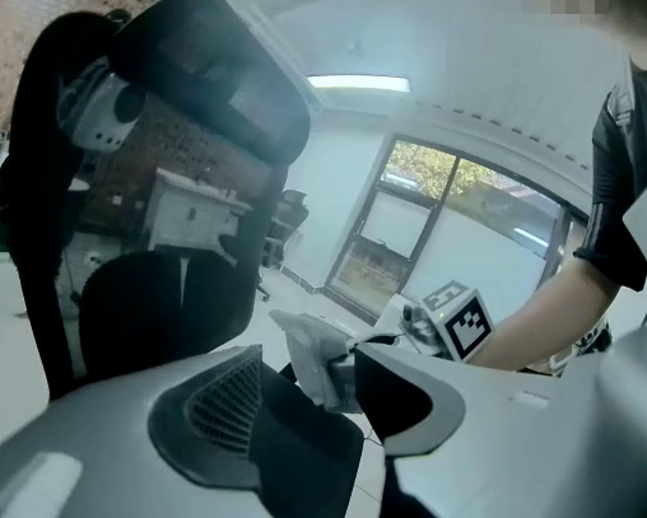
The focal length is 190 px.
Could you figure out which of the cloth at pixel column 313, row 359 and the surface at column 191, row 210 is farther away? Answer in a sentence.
The more distant is the surface at column 191, row 210.
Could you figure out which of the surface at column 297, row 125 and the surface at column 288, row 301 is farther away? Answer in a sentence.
The more distant is the surface at column 288, row 301.
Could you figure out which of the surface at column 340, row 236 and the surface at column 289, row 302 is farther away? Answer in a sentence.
The more distant is the surface at column 340, row 236.
